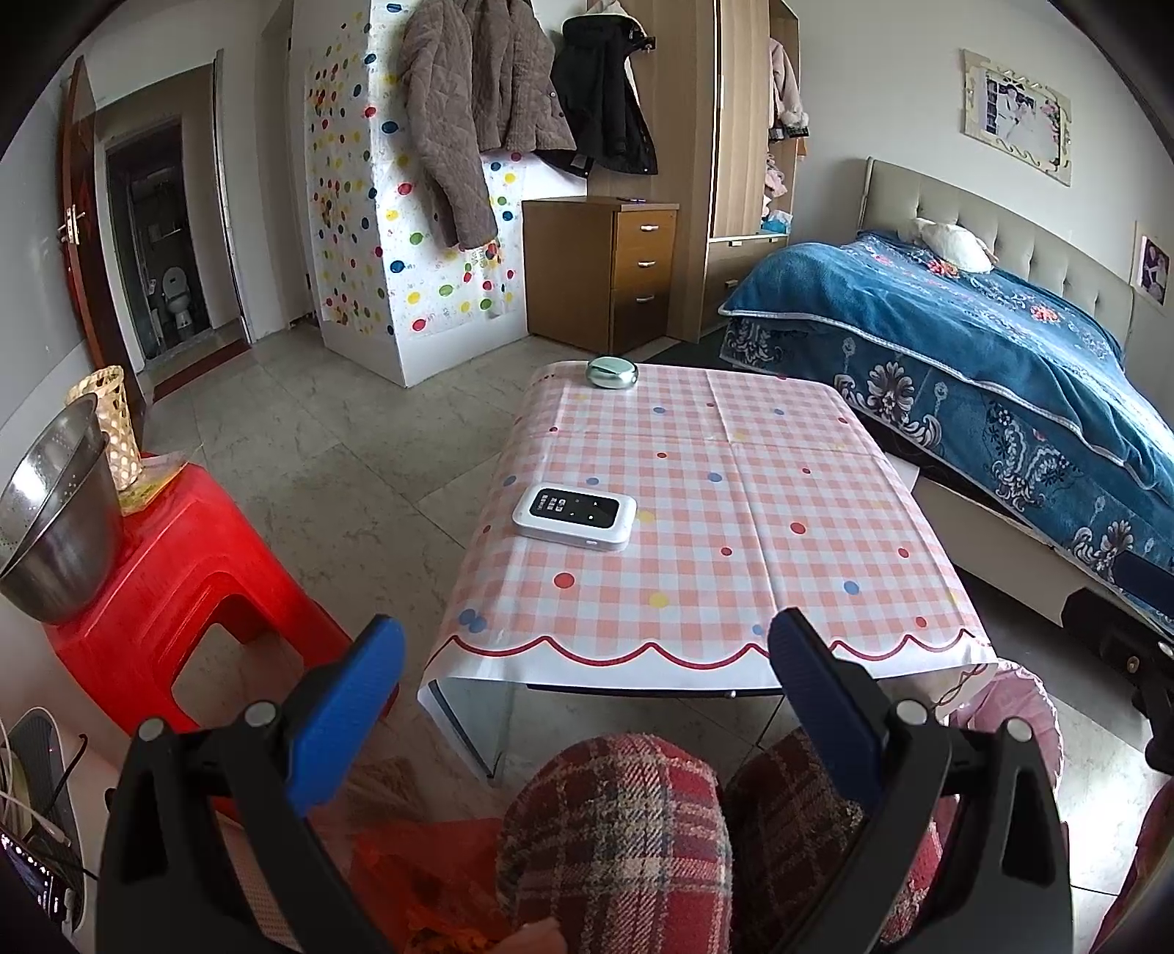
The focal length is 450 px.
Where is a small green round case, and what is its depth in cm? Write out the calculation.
Location: (613, 371)
Endpoints: (585, 373), (637, 373)
Apparent size = 637 - 585 = 52 px
Real size: about 6.7 cm
Distance from the camera = focal length * real size / apparent size = 450 * 6.7 / 52 = 58.0 cm
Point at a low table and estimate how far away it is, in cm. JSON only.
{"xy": [722, 587], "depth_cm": 32.8}
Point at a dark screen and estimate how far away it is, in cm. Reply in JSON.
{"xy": [574, 516], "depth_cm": 36.3}
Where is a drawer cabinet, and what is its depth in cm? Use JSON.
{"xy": [608, 272], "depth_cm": 143.7}
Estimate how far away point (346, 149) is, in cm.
100.7
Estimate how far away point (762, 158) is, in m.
1.564
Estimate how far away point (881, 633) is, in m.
0.285
